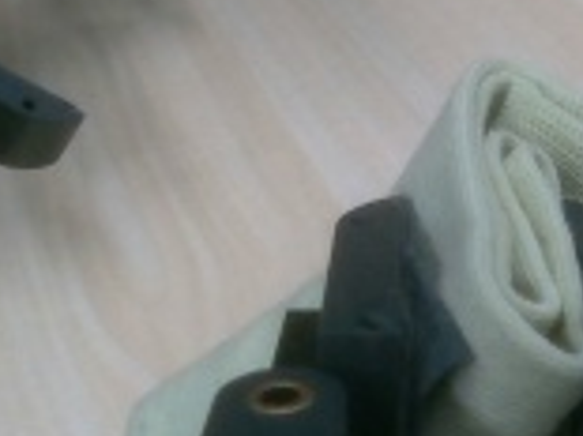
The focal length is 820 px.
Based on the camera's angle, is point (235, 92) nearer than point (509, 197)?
No

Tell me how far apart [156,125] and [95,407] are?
0.079m

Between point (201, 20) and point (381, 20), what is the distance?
0.183ft

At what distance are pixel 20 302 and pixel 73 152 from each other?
1.79 inches

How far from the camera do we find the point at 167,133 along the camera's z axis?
0.224 m

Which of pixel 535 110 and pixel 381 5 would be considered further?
pixel 381 5

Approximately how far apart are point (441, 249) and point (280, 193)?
115 millimetres

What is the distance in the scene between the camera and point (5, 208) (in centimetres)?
22.7

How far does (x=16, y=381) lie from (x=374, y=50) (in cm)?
11.9

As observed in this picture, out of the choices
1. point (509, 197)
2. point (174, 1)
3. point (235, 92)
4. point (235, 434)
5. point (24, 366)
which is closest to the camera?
point (235, 434)

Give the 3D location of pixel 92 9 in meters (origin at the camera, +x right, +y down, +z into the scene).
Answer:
(-0.061, -0.065, 0.264)

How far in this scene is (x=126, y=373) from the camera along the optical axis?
0.613 ft

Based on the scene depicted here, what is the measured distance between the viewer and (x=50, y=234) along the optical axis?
0.711 ft

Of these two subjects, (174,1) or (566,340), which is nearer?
(566,340)

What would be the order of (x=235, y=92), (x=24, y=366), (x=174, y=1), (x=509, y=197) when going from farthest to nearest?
(x=174, y=1)
(x=235, y=92)
(x=24, y=366)
(x=509, y=197)

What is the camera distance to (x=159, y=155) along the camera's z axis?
22.0 centimetres

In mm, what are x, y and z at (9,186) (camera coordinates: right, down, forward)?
(-74, -9, 231)

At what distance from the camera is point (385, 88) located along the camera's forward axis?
0.687 feet

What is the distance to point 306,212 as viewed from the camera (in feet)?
0.642

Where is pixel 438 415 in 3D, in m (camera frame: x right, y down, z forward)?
(0.015, 0.020, 0.082)

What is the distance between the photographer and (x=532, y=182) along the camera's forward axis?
0.092 metres

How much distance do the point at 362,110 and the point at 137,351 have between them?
80 millimetres

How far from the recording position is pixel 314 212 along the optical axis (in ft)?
0.640
